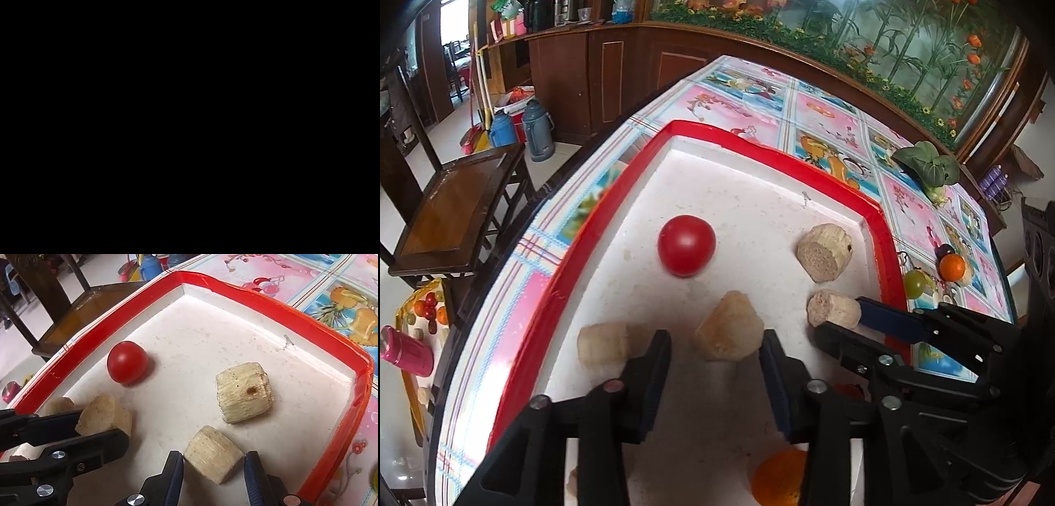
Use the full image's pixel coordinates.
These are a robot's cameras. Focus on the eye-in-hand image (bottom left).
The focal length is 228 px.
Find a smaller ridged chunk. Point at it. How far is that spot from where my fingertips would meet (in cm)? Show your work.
Where the fingertips would meet: at (212, 461), depth: about 12.9 cm
Smaller ridged chunk: at (213, 460), depth: about 10.9 cm
Forward = object depth - fingertip depth = 10.9 - 12.9 = -2.0 cm
Right of the fingertips: about 0.0 cm
Down from the fingertips: about -0.6 cm
Distance = sqrt(forward^2 + right^2 + down^2) = sqrt((-2.0)^2 + 0.0^2 + (-0.6)^2) = 2.1 cm
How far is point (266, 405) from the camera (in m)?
0.120
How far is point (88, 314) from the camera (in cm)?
72.4
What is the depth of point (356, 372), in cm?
13.5
